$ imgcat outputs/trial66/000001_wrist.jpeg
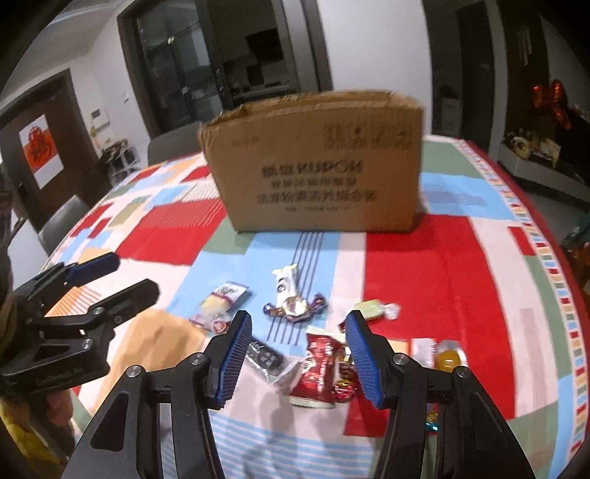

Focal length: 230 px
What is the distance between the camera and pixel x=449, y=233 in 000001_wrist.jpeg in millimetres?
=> 238
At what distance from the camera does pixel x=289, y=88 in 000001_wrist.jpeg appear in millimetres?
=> 2627
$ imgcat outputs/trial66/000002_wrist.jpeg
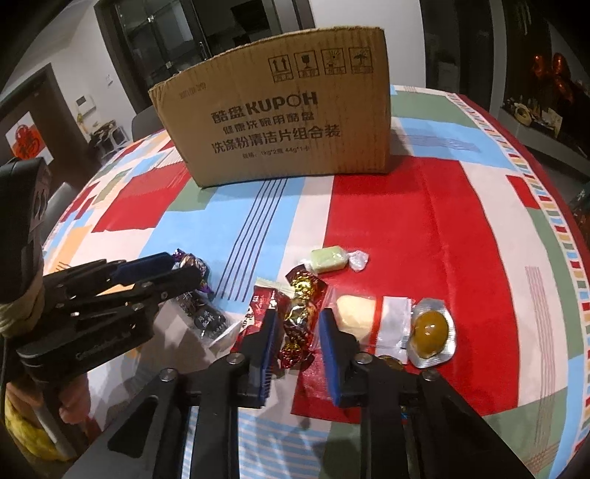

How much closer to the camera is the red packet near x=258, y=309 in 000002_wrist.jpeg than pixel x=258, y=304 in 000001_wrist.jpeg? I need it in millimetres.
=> 85
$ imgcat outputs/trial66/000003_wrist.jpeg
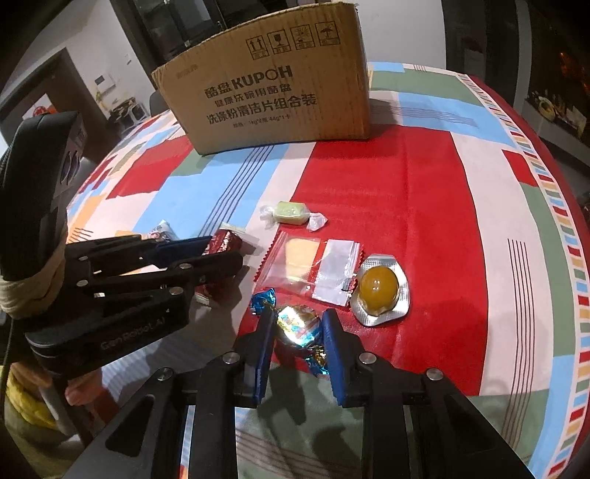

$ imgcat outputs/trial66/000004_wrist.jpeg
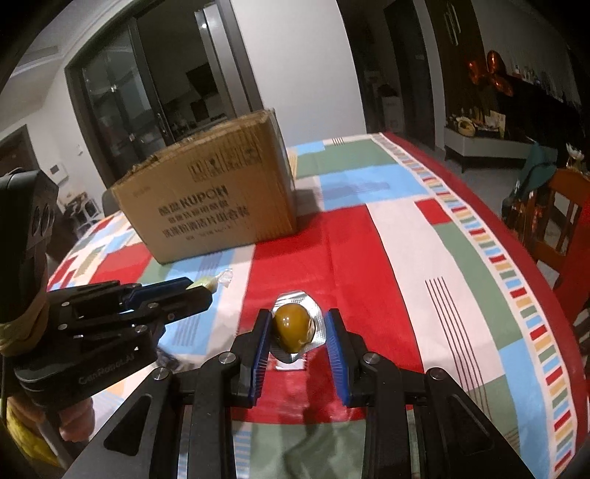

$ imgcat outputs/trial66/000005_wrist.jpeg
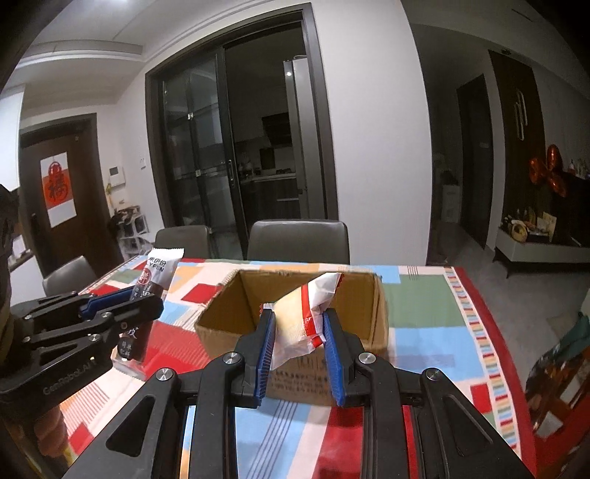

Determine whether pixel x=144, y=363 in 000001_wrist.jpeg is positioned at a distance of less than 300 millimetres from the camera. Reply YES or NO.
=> YES
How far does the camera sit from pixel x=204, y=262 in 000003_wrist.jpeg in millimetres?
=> 131
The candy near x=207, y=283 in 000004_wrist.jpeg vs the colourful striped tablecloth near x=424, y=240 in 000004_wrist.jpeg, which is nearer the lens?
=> candy
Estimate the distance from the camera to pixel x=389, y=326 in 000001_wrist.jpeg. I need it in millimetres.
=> 178
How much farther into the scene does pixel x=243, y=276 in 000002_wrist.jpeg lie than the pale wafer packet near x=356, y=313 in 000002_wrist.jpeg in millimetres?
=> 43
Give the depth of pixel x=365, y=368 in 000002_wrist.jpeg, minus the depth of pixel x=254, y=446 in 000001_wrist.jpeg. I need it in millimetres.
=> -51
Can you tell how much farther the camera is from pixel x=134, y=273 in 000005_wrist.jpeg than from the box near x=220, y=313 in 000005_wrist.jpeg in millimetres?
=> 471
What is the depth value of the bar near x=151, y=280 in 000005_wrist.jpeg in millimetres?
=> 143
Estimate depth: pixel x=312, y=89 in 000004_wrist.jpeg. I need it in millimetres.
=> 1069
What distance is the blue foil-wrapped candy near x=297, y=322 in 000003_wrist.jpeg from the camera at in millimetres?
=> 112
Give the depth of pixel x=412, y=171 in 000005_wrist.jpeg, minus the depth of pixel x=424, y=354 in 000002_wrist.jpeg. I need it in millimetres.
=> 1031
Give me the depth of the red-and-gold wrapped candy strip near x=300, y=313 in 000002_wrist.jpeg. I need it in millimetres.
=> 128
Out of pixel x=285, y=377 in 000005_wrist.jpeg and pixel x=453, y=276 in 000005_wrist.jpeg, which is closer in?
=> pixel x=285, y=377 in 000005_wrist.jpeg
